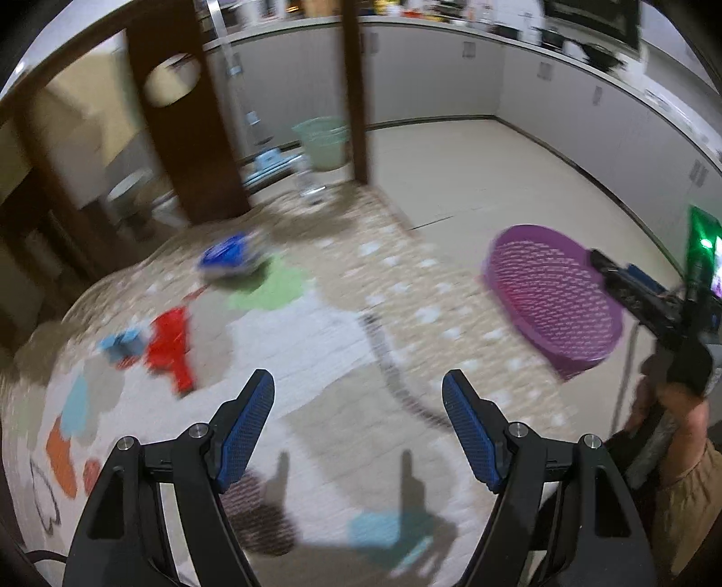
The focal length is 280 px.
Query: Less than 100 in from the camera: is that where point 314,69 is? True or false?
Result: true
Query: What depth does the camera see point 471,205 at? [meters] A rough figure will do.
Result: 1.00 m
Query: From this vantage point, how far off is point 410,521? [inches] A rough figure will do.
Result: 6 in
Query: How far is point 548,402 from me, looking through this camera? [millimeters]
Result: 173 mm
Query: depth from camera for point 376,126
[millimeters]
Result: 1462 mm
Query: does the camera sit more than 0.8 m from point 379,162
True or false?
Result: true
